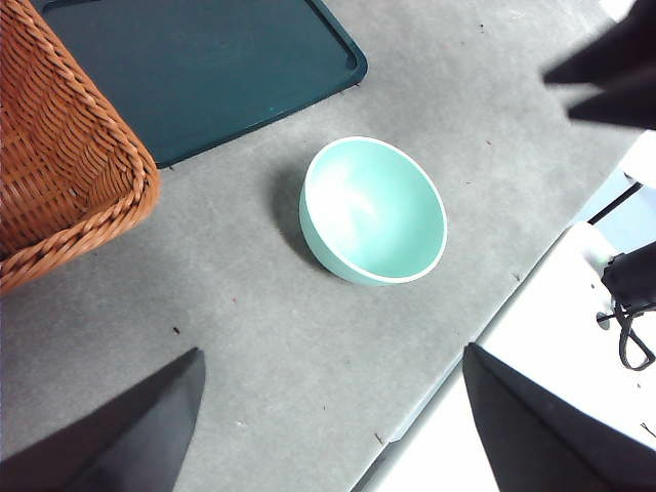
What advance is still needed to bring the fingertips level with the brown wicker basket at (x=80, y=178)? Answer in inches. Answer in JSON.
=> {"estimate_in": 7.3}
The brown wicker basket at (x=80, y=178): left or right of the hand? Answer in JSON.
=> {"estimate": "left"}
